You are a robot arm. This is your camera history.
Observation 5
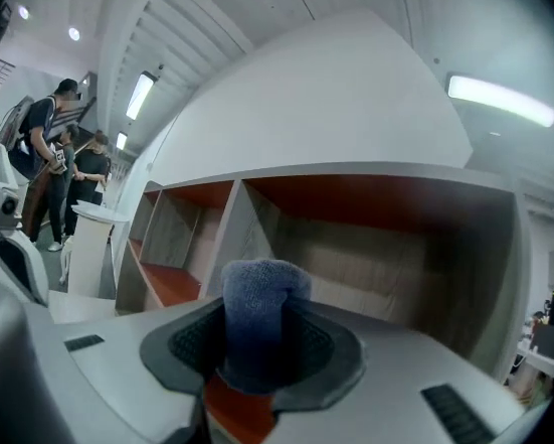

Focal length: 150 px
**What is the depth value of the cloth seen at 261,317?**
7.2 centimeters

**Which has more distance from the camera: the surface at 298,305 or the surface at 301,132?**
The surface at 301,132

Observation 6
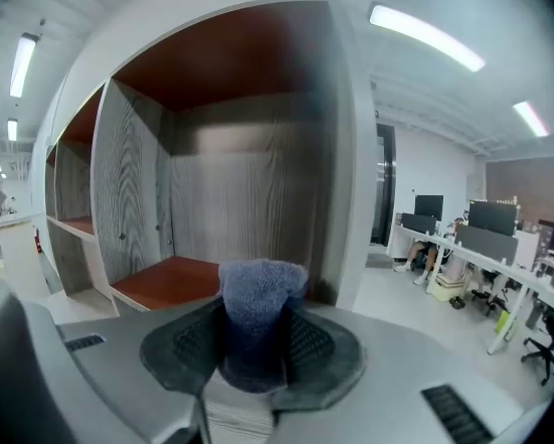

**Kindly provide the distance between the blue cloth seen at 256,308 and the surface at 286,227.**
15.1 centimeters

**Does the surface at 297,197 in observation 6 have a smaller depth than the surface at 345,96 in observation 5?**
Yes

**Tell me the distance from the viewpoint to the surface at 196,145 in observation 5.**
65.3 centimeters

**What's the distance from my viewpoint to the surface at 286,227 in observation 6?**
21.7 centimeters

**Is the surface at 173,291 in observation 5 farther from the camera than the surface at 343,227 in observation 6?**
Yes

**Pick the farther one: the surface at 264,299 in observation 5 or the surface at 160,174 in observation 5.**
The surface at 160,174 in observation 5

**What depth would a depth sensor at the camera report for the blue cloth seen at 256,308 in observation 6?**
7.3 centimeters

